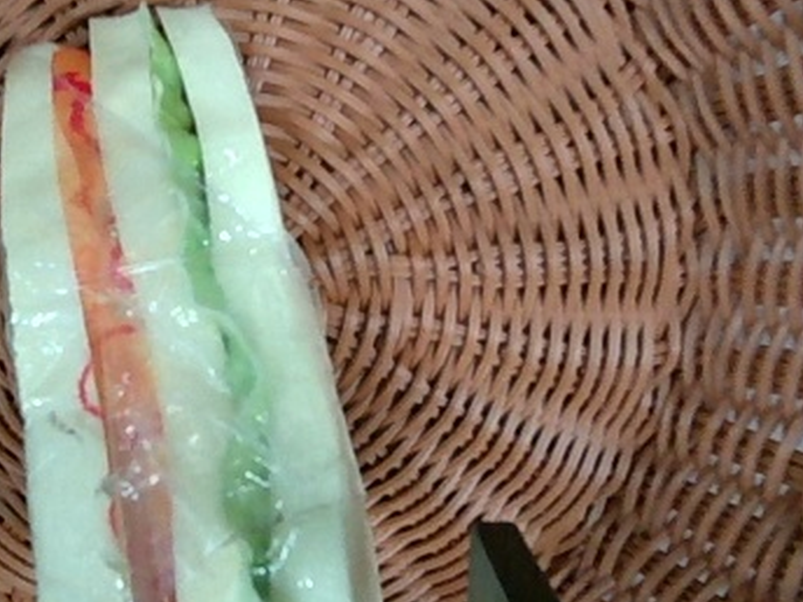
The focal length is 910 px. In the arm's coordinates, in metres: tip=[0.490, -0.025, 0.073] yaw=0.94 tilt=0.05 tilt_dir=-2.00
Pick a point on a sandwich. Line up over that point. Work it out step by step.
Sandwich: pixel (190, 444)
Spot straight below the gripper: (209, 535)
Gap right in the picture ≈ 0.001 m
Gap up in the picture ≈ 0.026 m
Picture right, in the arm's axes = (cos(yaw), sin(yaw)) = (cos(0.94), sin(0.94)) = (0.590, 0.808)
Picture up, in the arm's axes = (-sin(yaw), cos(yaw)) = (-0.808, 0.590)
Move = gap right × picture right + gap up × picture up = 0.001 × (0.590, 0.808) + 0.026 × (-0.808, 0.590) = (-0.020, 0.016) m
New position = tip + move = (0.490, -0.025) + (-0.020, 0.016) = (0.470, -0.009) m
Distance to move = √((-0.020)² + 0.016²) = 0.026 m
Lined up before moving (within 0.02 m)? 0.026 ≥ 0.02, so no
